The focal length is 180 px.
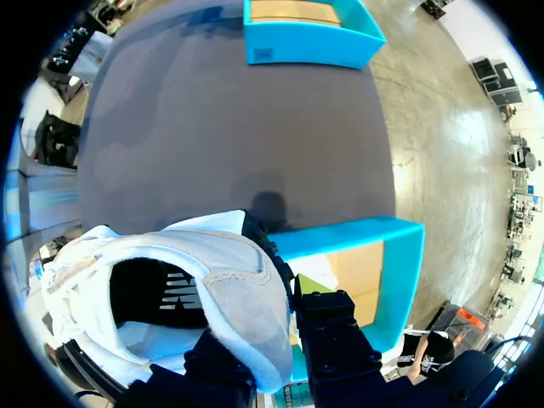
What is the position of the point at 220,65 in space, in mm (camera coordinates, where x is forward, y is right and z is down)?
(311, -154, -347)

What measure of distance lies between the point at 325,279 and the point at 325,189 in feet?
0.615

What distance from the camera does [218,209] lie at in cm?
35.8

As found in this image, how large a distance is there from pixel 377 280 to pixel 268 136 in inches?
18.27

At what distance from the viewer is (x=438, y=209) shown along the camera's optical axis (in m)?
1.357

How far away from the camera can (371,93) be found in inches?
14.16

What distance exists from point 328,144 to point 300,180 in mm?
104

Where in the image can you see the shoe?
(200,275)

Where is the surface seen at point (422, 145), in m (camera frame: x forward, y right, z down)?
(1.244, 1.319, -0.601)

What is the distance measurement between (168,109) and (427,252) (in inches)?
87.24

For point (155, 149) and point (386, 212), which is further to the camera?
point (386, 212)

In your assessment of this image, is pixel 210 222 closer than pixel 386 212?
Yes

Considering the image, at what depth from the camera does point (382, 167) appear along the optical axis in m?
0.388

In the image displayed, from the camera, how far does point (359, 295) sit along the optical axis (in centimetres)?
42.2

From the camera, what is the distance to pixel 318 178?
37.4 cm

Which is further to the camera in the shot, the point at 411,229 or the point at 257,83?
the point at 257,83

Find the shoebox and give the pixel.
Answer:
(374,246)

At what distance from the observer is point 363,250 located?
40.2cm

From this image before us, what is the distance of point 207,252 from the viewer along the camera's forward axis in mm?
75
